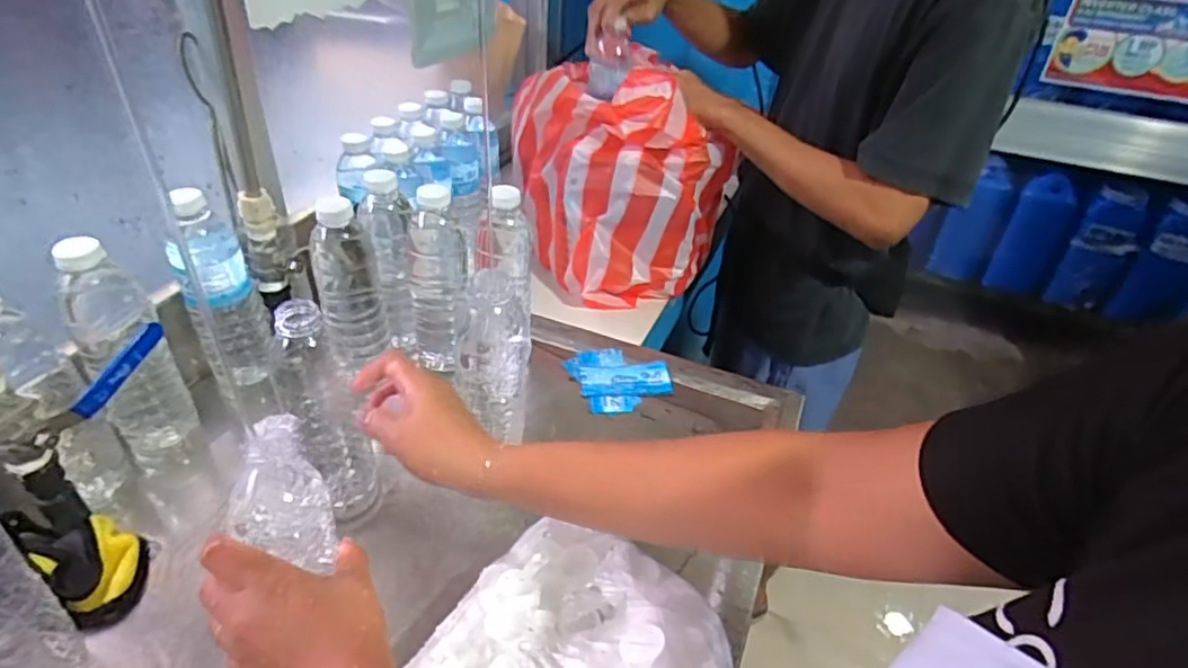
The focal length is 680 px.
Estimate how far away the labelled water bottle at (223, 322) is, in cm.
65.8
